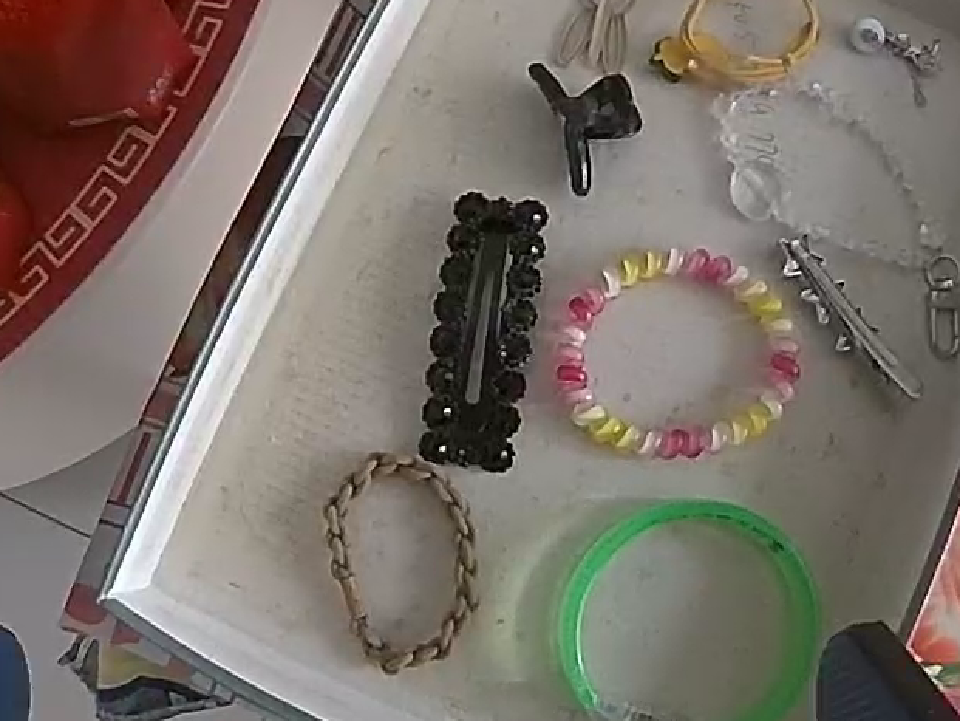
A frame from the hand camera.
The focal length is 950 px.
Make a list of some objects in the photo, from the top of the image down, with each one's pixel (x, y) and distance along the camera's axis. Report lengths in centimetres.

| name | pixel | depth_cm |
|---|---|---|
| black claw clip | [606, 110] | 27.2 |
| silver hair clip | [804, 271] | 26.7 |
| black beaded hair clip | [486, 304] | 26.9 |
| pink yellow beaded bracelet | [591, 416] | 26.4 |

